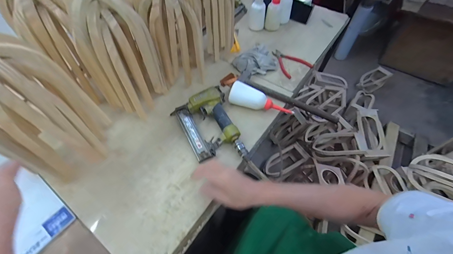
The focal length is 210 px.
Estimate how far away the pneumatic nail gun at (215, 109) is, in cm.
53.4
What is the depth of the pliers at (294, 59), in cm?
72.7
